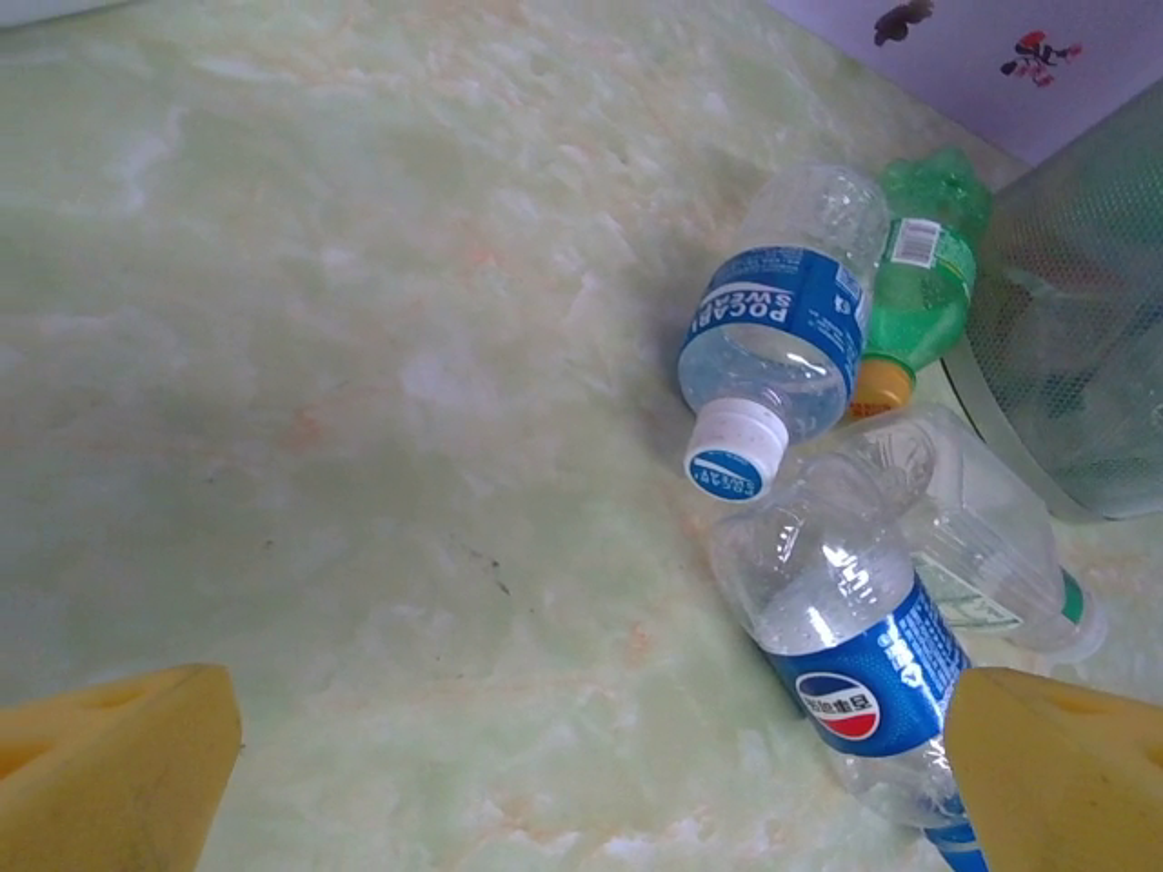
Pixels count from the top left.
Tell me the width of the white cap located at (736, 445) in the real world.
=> Best guess: 0.029 m.
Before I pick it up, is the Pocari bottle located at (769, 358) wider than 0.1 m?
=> no
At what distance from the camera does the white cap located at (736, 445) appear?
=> About 0.225 m.
